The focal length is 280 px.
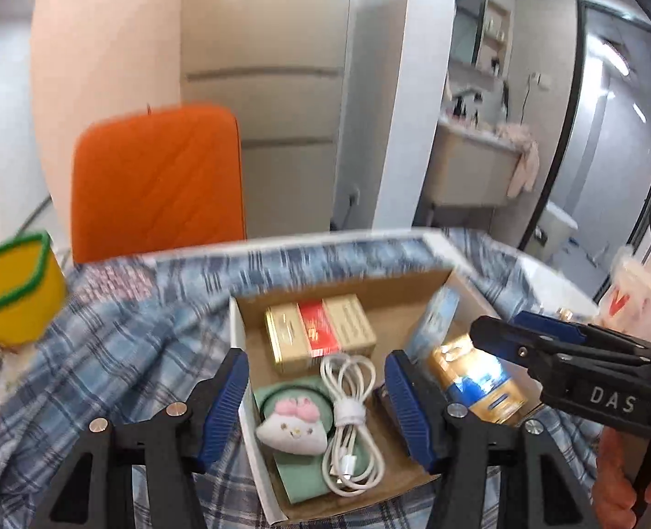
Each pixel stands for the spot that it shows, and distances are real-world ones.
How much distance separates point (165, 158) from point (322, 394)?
1.276ft

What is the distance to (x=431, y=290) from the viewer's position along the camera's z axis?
308 millimetres

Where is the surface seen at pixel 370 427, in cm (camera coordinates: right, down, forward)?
(3.6, 12.6, 19.3)

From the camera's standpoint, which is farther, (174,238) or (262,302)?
(174,238)

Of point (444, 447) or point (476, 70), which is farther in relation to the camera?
point (476, 70)

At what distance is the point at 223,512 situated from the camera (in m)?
0.127

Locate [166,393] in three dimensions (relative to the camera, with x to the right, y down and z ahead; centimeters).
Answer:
(-12.7, 10.2, 18.4)

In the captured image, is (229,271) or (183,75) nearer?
(229,271)

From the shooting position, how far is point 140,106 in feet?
3.143

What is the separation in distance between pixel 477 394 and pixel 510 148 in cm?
160.4

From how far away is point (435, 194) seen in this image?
4.443ft

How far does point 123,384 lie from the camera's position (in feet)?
0.547

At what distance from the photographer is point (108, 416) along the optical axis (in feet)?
0.484

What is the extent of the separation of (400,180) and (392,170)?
6.9 centimetres

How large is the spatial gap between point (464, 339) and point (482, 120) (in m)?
1.956

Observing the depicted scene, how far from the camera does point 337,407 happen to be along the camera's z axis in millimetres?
181

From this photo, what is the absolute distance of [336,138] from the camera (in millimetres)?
921

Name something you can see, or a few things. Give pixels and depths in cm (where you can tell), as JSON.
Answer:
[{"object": "blue plaid shirt", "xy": [122, 342], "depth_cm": 20.5}, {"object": "orange chair", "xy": [159, 181], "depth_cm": 37.2}, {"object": "coiled white cable", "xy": [350, 415]}, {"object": "gold-and-red pack", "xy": [320, 330], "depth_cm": 23.5}, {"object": "white plush toy", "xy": [293, 427], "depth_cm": 15.7}, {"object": "green pouch", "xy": [301, 480], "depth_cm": 14.7}]
